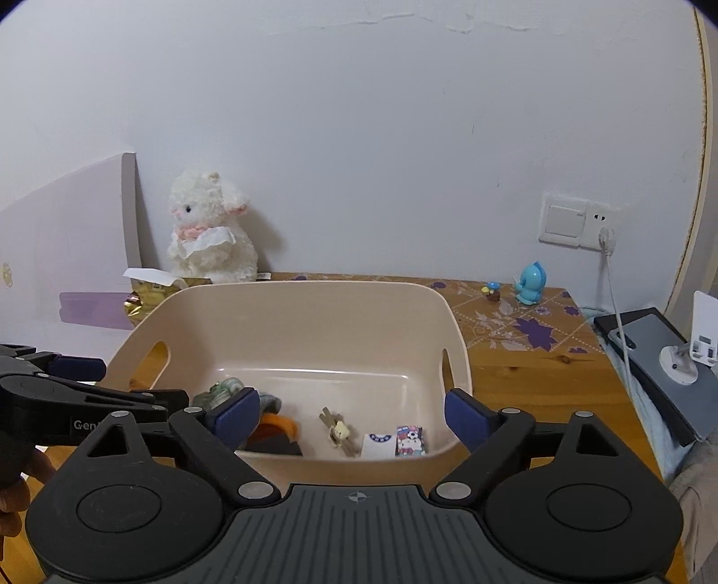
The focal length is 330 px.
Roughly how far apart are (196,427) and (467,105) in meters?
0.55

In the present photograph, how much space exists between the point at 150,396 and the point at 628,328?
28.09 inches

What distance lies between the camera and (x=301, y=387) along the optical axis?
14.84 inches

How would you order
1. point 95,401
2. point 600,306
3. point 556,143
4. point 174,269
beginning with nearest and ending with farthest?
point 95,401
point 556,143
point 174,269
point 600,306

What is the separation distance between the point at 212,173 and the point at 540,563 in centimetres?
58.2

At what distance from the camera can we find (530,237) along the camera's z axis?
53.0 centimetres

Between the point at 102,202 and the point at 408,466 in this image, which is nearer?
the point at 408,466

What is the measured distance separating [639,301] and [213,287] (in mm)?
805

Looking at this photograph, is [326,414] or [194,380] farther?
[194,380]

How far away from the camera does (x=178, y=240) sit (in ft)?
1.65

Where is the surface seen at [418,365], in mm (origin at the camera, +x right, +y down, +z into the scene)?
(70, 55, 364)

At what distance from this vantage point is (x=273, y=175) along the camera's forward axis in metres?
0.54

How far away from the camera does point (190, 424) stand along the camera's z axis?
81 millimetres

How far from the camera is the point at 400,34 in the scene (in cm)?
38.0

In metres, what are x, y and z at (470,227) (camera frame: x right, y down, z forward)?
(0.199, -0.153, 0.541)

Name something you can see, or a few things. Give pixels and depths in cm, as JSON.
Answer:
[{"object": "small blue figurine", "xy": [532, 279], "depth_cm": 48.7}, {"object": "wall socket", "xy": [579, 220], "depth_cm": 48.5}]

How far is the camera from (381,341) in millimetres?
370

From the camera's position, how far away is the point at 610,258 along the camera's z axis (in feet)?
1.67
